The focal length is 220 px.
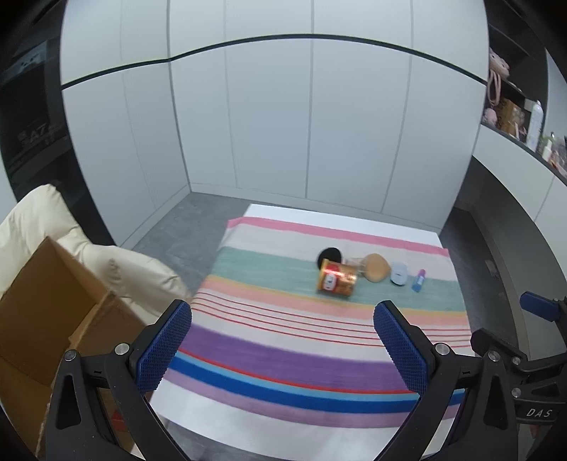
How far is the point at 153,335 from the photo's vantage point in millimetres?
71

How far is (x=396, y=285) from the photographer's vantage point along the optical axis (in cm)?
38.9

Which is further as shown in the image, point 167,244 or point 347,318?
point 167,244

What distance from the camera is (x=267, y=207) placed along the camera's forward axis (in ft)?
1.916

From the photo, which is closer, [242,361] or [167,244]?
[242,361]

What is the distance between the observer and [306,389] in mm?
256

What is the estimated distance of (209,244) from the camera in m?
1.139

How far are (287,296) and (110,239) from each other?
1.112m

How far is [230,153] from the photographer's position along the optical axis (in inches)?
49.31

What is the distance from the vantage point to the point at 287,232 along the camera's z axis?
50.8 centimetres

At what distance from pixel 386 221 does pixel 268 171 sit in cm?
78.6

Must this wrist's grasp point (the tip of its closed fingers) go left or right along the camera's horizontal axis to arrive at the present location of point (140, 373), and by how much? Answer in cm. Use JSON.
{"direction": "left", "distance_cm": 4.9}

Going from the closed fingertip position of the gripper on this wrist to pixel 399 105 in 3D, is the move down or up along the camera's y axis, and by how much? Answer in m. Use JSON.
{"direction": "up", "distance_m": 0.672}

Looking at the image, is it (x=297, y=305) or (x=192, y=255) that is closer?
(x=297, y=305)

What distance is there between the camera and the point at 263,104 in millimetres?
994

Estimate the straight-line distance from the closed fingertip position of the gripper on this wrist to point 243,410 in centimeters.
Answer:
23.3

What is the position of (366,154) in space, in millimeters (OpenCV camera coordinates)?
(439, -442, 1009)

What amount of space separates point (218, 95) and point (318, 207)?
921 mm

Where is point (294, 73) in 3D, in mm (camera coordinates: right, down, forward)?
(61, -811, 836)

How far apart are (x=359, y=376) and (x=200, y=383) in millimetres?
238

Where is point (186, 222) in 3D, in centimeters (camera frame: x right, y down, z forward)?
(-60.1, -10.8, 128.5)

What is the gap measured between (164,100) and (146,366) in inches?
58.72

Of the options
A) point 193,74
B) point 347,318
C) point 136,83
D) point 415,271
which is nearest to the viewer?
point 347,318

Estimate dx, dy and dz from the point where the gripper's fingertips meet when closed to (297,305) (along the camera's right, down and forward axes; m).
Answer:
(0.027, 0.081, 0.234)

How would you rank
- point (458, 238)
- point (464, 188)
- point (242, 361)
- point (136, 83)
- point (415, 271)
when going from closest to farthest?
point (242, 361) → point (415, 271) → point (136, 83) → point (458, 238) → point (464, 188)

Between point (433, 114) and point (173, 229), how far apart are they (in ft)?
5.208

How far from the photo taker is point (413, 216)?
3.723ft
